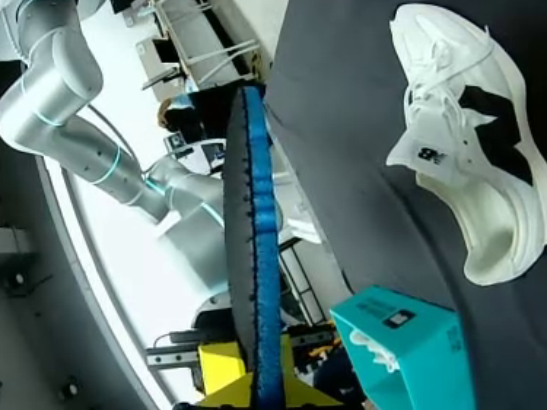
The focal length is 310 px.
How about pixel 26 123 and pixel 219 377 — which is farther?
pixel 26 123

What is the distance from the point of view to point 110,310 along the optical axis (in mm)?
2720

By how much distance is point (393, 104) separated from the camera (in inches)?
16.45

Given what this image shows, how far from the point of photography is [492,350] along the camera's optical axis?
0.36m

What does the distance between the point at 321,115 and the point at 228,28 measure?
350.7 cm

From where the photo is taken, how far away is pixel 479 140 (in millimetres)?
211

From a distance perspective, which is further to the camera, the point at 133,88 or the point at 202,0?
the point at 202,0

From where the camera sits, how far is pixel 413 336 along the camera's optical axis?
0.45m

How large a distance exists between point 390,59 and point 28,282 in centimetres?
371.4

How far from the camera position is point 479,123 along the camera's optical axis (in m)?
0.21

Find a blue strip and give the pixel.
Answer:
(258,251)

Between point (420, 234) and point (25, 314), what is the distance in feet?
11.37

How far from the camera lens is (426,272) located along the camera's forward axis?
1.655ft

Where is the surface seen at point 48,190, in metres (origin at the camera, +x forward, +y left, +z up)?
(2.695, 2.409, 0.266)

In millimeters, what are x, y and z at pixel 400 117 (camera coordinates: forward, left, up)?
(415, -184, 134)

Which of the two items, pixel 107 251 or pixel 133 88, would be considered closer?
pixel 107 251

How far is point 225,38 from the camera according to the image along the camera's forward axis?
3.55 m

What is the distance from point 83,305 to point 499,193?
3.43 meters
